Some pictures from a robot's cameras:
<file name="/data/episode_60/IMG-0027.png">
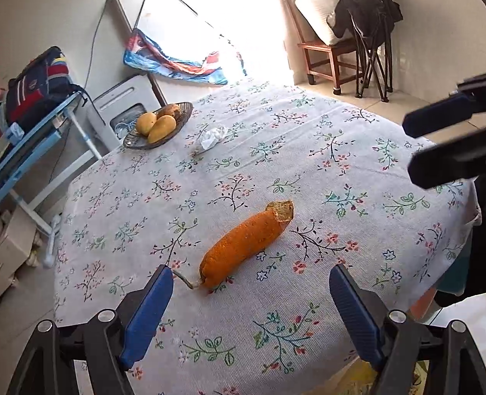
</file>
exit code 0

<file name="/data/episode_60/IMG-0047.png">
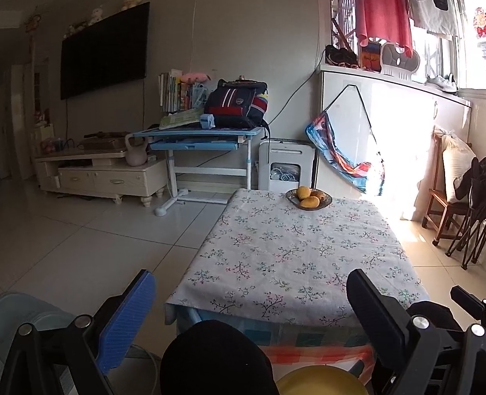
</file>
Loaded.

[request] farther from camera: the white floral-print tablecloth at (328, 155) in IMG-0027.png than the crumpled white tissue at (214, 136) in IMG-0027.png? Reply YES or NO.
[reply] NO
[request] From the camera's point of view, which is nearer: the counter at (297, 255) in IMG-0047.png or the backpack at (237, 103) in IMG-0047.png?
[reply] the counter
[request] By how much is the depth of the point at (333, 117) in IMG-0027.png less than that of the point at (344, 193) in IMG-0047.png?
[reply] 118.7 cm
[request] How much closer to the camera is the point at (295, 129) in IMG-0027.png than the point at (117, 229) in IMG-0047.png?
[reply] 107.9 cm
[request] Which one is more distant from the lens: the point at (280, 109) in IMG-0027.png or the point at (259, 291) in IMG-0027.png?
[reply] the point at (280, 109) in IMG-0027.png
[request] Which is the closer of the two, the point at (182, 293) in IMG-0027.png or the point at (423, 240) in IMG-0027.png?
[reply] the point at (423, 240) in IMG-0027.png
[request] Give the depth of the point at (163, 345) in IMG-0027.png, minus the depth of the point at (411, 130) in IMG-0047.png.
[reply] -106.2 cm
